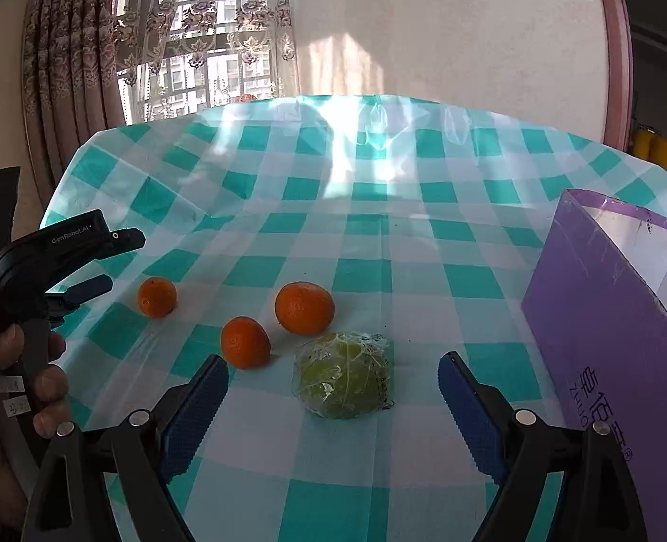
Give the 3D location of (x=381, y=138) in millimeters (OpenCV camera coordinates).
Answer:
(88, -243, 498)

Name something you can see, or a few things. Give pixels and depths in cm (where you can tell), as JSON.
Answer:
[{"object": "plastic-wrapped green fruit", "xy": [343, 374], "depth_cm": 15.8}, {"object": "teal-checked tablecloth", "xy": [381, 230], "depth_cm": 36.7}, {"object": "purple box", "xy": [620, 325]}]

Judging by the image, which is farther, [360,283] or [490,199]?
[490,199]

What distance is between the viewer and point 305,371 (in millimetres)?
172

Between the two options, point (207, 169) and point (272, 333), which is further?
point (207, 169)

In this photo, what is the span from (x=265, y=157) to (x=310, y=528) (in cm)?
54.1

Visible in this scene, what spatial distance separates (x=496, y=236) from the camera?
13.95 inches

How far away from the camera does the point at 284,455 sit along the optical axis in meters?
0.147

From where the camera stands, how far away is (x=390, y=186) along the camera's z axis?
48.1cm

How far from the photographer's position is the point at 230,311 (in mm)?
255

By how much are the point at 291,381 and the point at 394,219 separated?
27.4 centimetres

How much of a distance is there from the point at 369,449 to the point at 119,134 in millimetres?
519

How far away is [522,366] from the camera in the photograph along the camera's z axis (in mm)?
185

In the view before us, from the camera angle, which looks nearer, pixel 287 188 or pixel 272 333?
pixel 272 333

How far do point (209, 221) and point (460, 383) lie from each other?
1.370ft

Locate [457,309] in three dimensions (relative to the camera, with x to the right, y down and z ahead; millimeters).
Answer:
(110, 33, 243)

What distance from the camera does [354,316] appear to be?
24.3 centimetres

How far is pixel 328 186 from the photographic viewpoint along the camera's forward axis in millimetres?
488
